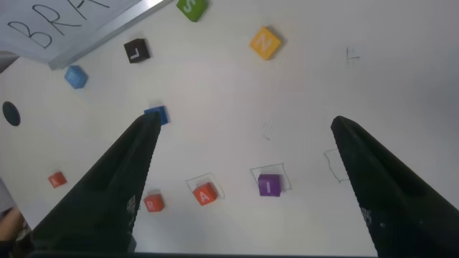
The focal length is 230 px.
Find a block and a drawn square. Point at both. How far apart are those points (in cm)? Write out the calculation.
Block: pixel (265, 44), depth ≈ 28.2 cm
Drawn square: pixel (273, 169), depth ≈ 34.7 cm
Gap in the image plane ≈ 16.4 cm
Depth gap = 34.7 - 28.2 = 6.5 cm
Distance = √(gap in the image plane² + depth gap²) = √(16.4² + 6.5²) = 17.6 cm
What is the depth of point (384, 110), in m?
0.275
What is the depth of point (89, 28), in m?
0.355
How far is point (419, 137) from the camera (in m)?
0.271
